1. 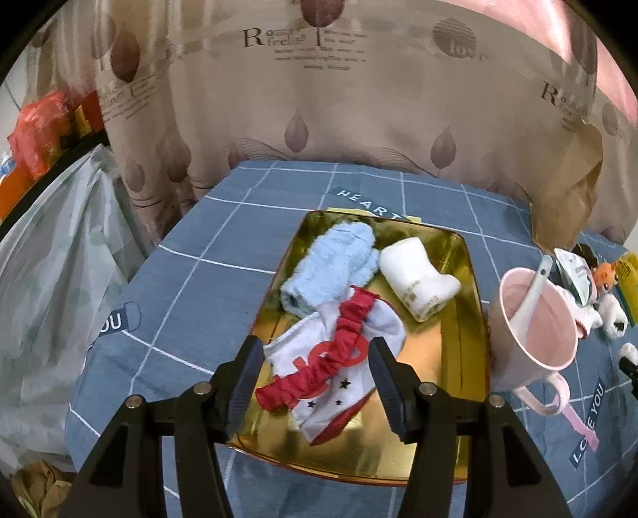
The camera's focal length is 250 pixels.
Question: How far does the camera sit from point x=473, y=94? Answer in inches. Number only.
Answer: 10.5

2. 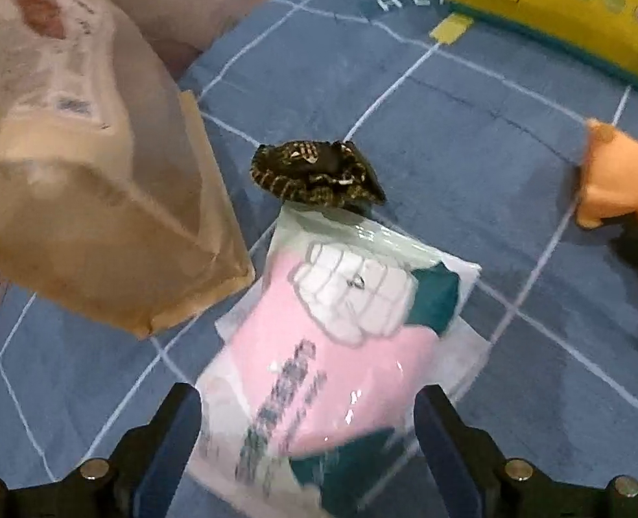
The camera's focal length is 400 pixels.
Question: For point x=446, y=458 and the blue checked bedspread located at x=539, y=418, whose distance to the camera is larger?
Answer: blue checked bedspread located at x=539, y=418

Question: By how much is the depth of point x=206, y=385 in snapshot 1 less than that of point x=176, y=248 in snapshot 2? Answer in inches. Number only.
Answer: 2.9

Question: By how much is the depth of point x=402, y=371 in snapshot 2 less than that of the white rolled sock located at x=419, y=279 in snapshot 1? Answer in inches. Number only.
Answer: 3.2

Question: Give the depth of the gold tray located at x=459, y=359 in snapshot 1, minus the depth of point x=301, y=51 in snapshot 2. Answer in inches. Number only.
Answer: -2.6

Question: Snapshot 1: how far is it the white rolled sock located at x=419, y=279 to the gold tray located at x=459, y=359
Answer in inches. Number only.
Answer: 3.4

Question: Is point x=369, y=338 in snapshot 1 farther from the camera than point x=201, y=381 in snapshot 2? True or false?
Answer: True

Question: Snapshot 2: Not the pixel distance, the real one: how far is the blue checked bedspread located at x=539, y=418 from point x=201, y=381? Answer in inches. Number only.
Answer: 5.4

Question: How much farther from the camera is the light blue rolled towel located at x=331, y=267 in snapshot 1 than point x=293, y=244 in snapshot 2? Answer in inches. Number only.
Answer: 2.4

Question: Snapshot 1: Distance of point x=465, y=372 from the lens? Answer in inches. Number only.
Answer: 6.6

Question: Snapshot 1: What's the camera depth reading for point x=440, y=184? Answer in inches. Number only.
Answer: 15.3

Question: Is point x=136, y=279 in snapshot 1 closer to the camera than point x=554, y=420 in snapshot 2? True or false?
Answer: False

